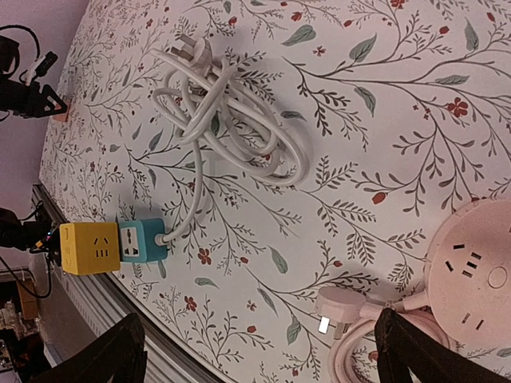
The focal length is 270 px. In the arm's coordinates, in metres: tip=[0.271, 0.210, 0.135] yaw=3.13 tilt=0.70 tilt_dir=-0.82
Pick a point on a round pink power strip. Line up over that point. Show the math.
Round pink power strip: at (469, 254)
Spot straight below the gripper: (340, 262)
Gap right in the picture ≈ 0.094 m
Gap up in the picture ≈ 0.011 m
Picture right, in the arm's axes = (cos(yaw), sin(yaw)) = (cos(3.13), sin(3.13)) = (-1.000, 0.012)
Picture up, in the arm's axes = (-sin(yaw), cos(yaw)) = (-0.012, -1.000)
Move = gap right · picture right + gap up · picture up = 0.094 · (-1.000, 0.012) + 0.011 · (-0.012, -1.000) = (-0.094, -0.010) m
New position = tip + move = (0.271, 0.210) + (-0.094, -0.010) = (0.177, 0.200) m
Length of the move = √((-0.094)² + (-0.010)²) = 0.095 m
Lined up before the move (within 0.02 m)? 0.095 ≥ 0.02, so no
